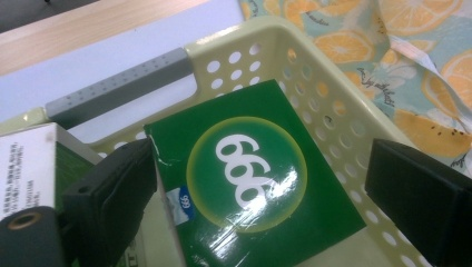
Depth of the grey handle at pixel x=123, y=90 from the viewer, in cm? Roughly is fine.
about 13cm
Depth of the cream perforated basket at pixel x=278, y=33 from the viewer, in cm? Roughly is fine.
about 15cm
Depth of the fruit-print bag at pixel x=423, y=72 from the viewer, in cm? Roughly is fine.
about 15cm
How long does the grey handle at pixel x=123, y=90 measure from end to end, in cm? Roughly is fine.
about 8cm
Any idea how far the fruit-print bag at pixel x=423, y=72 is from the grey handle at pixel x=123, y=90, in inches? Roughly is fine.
about 7in
